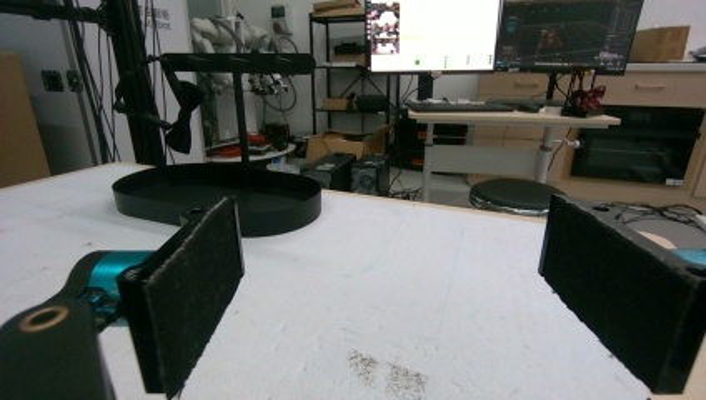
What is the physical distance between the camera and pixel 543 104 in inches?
64.23

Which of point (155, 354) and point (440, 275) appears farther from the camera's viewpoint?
point (440, 275)

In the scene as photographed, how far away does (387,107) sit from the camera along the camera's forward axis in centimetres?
302.0

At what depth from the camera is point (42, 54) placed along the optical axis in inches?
71.69

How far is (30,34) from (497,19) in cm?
226.8

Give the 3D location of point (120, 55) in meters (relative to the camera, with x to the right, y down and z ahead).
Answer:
(-0.766, -0.474, 1.187)

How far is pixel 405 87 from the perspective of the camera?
125.50 inches

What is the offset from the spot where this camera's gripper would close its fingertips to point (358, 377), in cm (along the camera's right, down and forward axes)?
(-0.5, 10.1, 10.5)

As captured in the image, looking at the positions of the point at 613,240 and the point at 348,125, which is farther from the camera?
the point at 348,125

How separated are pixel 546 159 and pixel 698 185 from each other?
1143 millimetres

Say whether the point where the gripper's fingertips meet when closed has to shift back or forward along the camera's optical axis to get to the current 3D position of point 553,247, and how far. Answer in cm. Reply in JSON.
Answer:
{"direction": "back", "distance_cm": 1.7}

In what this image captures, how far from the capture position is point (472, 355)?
0.233 metres

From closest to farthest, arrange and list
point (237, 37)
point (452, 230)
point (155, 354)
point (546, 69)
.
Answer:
point (155, 354) < point (452, 230) < point (546, 69) < point (237, 37)

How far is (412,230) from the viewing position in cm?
41.5

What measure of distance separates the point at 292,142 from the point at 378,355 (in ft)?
10.455

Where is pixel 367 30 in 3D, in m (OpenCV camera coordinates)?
(0.068, -0.787, 1.686)

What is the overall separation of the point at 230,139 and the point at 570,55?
2551 mm

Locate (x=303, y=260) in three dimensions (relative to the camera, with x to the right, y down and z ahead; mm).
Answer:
(-47, 59, 350)

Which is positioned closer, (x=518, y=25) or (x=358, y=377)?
(x=358, y=377)

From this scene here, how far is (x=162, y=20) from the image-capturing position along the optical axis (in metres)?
1.918

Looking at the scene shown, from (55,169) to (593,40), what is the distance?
111.33 inches

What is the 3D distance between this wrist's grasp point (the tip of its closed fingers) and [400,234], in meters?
0.299

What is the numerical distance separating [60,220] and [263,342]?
357 mm

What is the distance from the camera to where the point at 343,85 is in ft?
11.171

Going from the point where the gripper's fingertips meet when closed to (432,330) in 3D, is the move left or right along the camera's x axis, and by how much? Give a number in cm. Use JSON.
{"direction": "right", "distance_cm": 4.8}

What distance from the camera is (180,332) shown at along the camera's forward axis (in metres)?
0.068

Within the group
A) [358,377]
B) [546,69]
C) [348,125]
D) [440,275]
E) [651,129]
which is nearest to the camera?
[358,377]
